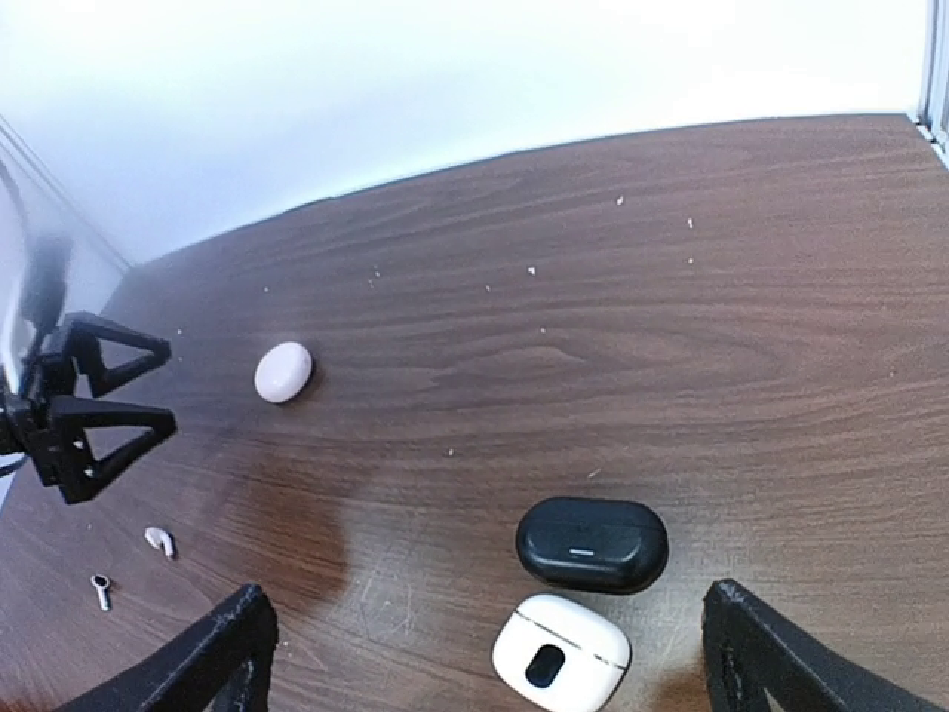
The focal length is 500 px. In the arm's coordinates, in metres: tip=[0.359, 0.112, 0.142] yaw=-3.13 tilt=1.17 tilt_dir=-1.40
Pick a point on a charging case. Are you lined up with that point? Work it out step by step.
Charging case: at (558, 653)
Going straight down, the gripper lands at: (591, 662)
Gap right in the picture ≈ -0.013 m
Gap up in the picture ≈ 0.005 m
Picture right, in the arm's axes = (cos(yaw), sin(yaw)) = (cos(-3.13), sin(-3.13)) = (-1.000, -0.012)
Picture up, in the arm's axes = (-sin(yaw), cos(yaw)) = (0.012, -1.000)
Move = gap right · picture right + gap up · picture up = -0.013 · (-1.000, -0.012) + 0.005 · (0.012, -1.000) = (0.013, -0.005) m
Goal = tip + move = (0.359, 0.112) + (0.013, -0.005) = (0.372, 0.107) m
Length of the move = √(0.013² + (-0.005)²) = 0.014 m
Lined up (within 0.02 m)? 0.014 < 0.02, so yes
